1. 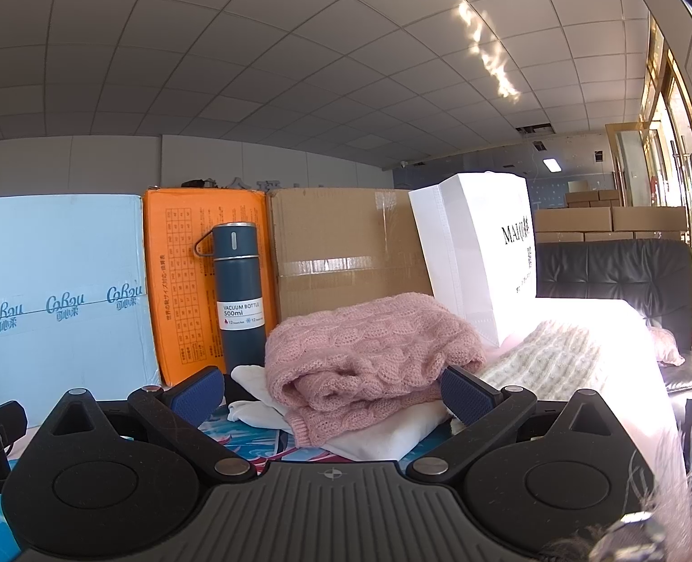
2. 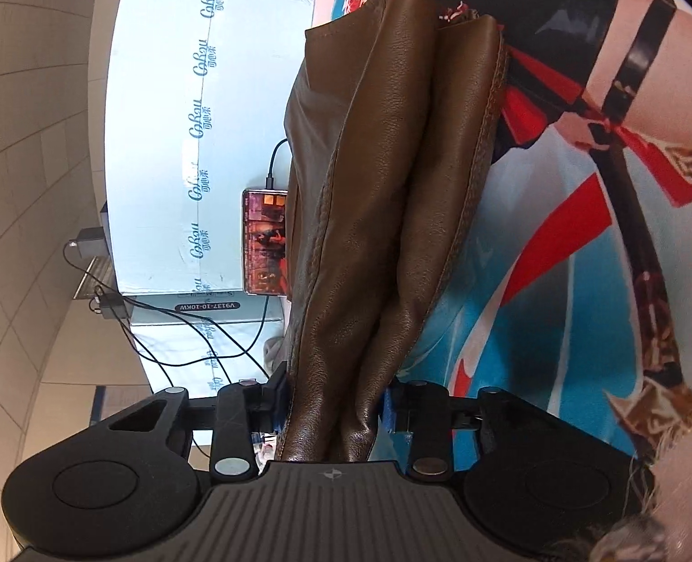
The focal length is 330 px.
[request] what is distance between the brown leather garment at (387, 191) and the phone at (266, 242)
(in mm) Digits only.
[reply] 393
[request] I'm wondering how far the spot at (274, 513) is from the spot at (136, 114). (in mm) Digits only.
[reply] 465
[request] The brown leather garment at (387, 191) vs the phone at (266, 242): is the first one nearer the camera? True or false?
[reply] True
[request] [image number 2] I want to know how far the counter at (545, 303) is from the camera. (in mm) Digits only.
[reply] 94
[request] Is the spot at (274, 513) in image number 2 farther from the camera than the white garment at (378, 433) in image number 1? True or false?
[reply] False
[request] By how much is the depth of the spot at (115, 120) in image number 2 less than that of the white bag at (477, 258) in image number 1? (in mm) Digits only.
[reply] 131
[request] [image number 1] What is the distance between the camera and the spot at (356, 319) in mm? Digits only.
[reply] 337
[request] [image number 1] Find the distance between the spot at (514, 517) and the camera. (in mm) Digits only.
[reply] 39
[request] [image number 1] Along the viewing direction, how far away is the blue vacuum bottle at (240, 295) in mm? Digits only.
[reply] 425
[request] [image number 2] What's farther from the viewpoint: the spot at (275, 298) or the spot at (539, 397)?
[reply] spot at (275, 298)
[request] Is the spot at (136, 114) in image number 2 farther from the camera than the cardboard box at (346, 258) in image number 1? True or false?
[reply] False
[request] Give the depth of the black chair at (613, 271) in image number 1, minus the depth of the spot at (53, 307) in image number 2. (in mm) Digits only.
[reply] -1059
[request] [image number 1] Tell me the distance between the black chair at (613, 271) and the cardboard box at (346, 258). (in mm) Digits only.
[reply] 1431
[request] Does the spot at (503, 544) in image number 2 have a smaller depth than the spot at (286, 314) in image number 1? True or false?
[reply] True
